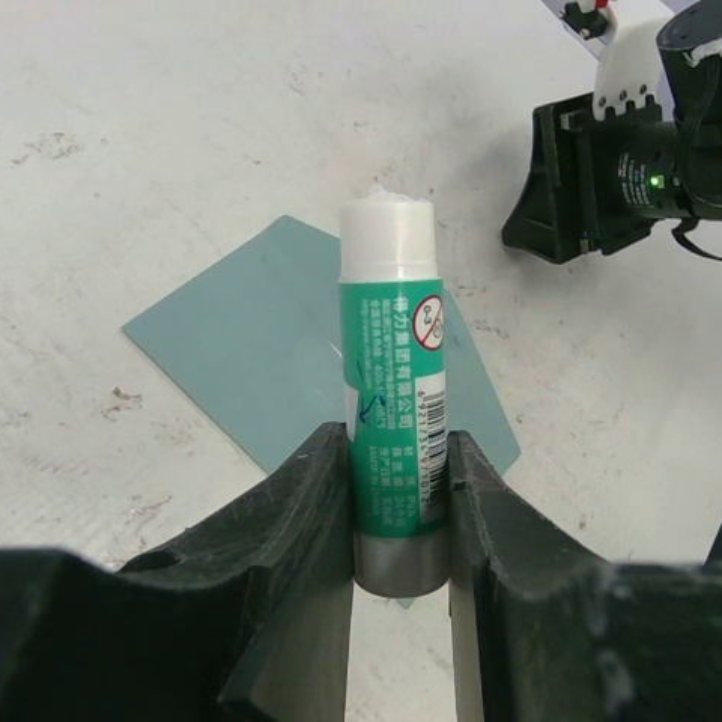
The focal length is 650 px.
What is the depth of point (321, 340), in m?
0.403
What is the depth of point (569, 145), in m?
0.403
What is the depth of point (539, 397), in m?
0.465
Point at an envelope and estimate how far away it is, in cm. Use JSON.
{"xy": [254, 339], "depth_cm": 38.4}
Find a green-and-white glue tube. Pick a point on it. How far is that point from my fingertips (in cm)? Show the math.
Where the fingertips would meet: pixel (399, 443), depth ≈ 14.9 cm
Green-and-white glue tube: pixel (394, 406), depth ≈ 11.6 cm
Ahead = object depth − fingertip depth = 11.6 − 14.9 = -3.3 cm
Right of the fingertips ≈ 0.0 cm
Down from the fingertips ≈ -1.0 cm
Distance = √(ahead² + right² + down²) = √((-3.3)² + 0.0² + (-1.0)²) = 3.4 cm
